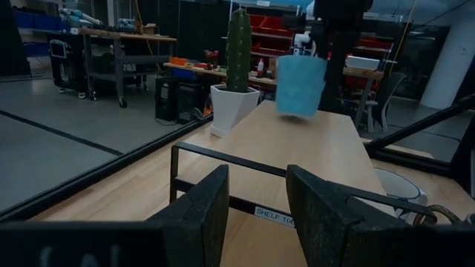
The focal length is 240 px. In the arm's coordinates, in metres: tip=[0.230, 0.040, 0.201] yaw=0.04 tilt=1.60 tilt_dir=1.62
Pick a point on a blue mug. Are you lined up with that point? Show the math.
Blue mug: pixel (300, 85)
Where the gripper would land if lowered vertically: below the picture
Gap right in the picture ~ 0.088 m
Gap up in the picture ~ 0.308 m
Picture right, in the arm's axes = (cos(yaw), sin(yaw)) = (cos(0.04), sin(0.04)) = (0.999, 0.040)
Picture up, in the arm's axes = (-sin(yaw), cos(yaw)) = (-0.040, 0.999)
Move = gap right * picture right + gap up * picture up = 0.088 * (0.999, 0.040) + 0.308 * (-0.040, 0.999) = (0.076, 0.311) m
New position = tip + move = (0.230, 0.040) + (0.076, 0.311) = (0.306, 0.351) m
Length of the move = sqrt(0.076**2 + 0.311**2) = 0.320 m
Lined up (within 0.02 m)? 0.320 >= 0.02, so no
